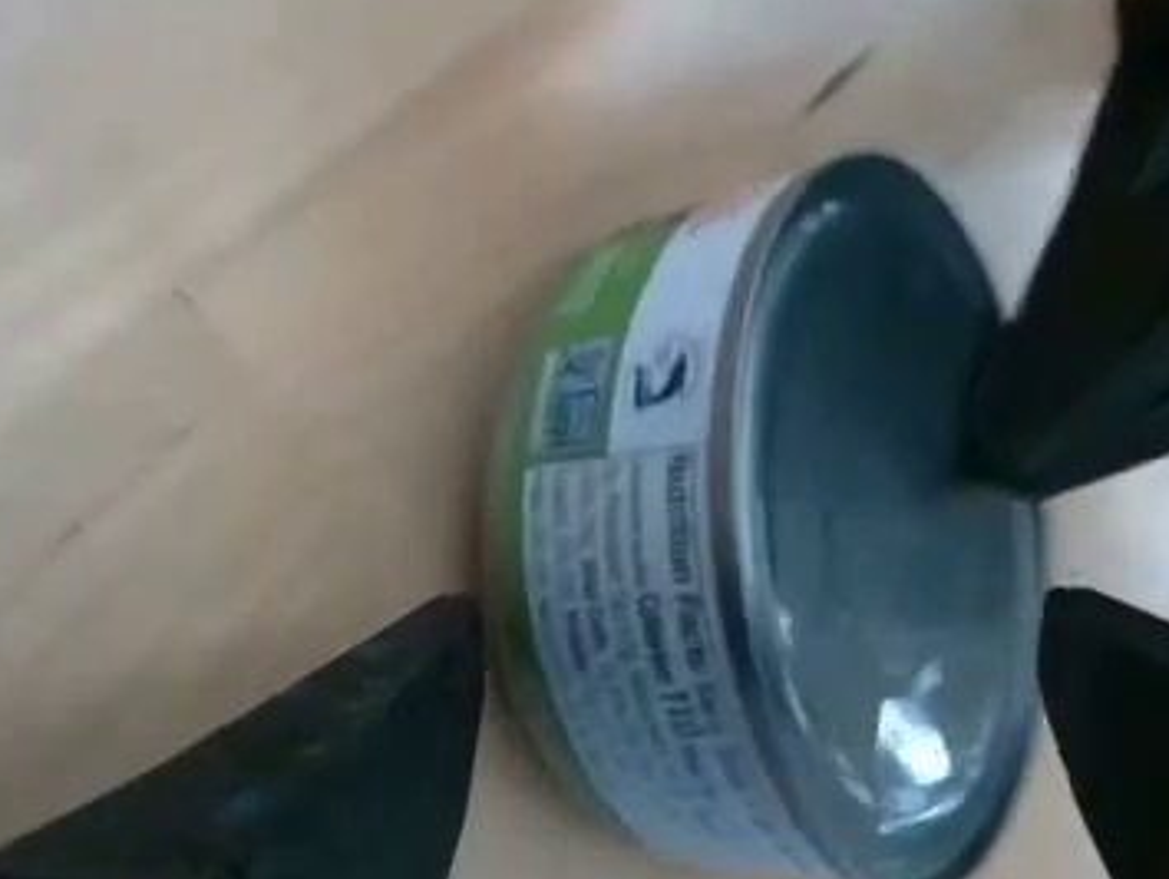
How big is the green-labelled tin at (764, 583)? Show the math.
True span ≈ 7.2 cm
Edges: (764, 190), (764, 874)
Span in pixels = 874 − 190 = 684 px
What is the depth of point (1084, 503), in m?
0.250
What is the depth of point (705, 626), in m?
0.100
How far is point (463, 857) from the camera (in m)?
0.112
